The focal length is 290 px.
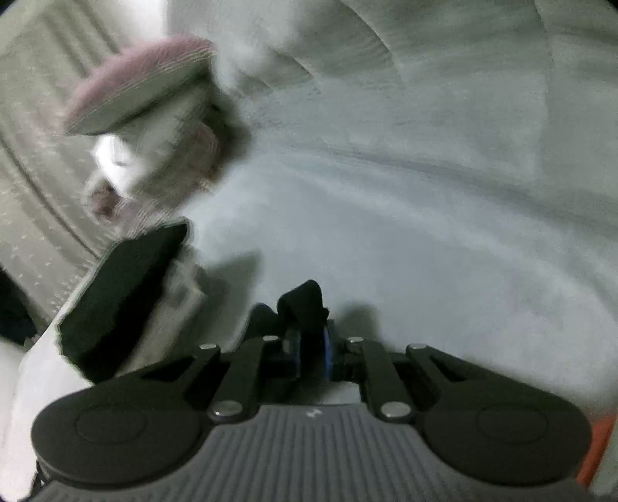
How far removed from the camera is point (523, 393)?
54 millimetres

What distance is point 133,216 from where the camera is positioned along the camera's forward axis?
2.390 ft

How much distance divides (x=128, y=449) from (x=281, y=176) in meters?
0.363

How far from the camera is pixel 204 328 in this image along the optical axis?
27.1 centimetres

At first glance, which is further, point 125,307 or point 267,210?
point 267,210

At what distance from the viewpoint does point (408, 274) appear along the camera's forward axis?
0.569ft

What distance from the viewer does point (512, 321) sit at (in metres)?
0.114

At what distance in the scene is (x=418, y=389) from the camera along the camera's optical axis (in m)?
0.073

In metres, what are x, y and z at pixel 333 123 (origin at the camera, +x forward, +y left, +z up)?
(0.303, -0.024, 0.151)

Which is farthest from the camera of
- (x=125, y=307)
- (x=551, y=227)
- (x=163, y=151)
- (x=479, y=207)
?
(x=163, y=151)

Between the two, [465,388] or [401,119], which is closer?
[465,388]

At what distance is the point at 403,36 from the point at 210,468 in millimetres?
256

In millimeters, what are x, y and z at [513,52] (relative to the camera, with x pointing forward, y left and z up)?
(108, -122, 123)

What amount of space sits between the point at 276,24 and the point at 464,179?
0.256 m

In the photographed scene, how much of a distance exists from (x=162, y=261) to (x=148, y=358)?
0.287ft

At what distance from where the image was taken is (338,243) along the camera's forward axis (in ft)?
0.758

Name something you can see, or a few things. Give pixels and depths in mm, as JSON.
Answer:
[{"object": "black tuft", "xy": [303, 304], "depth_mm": 134}]

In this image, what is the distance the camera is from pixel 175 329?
23.8cm
